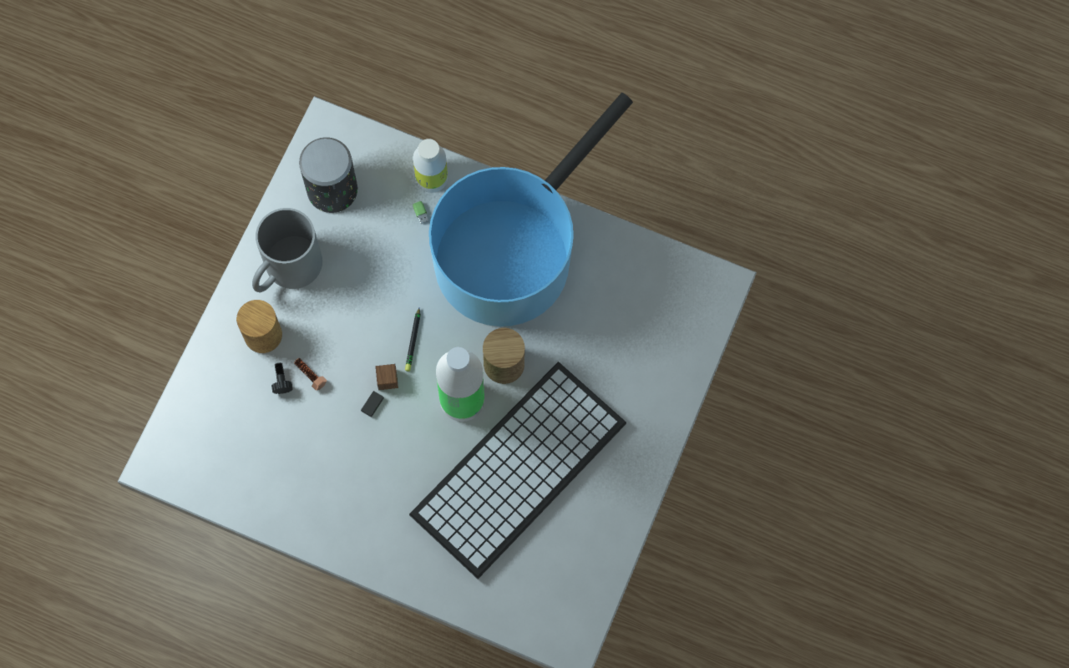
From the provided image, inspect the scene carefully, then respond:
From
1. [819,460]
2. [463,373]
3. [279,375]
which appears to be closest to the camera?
[463,373]

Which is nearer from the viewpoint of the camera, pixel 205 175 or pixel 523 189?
pixel 523 189

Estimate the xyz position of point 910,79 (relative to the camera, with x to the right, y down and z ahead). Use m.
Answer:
(0.741, -0.501, 3.652)

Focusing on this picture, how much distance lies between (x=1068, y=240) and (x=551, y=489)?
1.467 metres

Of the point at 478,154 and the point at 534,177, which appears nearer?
the point at 534,177

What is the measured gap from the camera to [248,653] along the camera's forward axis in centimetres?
329.1

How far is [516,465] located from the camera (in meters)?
2.560

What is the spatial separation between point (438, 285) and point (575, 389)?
0.825 feet

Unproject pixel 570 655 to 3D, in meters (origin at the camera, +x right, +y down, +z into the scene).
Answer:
(0.049, 0.433, 2.496)

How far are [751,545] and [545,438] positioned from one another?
0.903m

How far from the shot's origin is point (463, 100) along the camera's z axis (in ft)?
11.906

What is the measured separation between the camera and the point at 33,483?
3383 mm

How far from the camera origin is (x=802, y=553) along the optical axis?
3.357 meters

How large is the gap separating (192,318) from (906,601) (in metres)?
1.416

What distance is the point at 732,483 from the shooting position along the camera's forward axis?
3.396 meters

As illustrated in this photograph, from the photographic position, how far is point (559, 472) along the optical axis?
100.68 inches

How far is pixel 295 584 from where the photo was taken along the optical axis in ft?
10.926
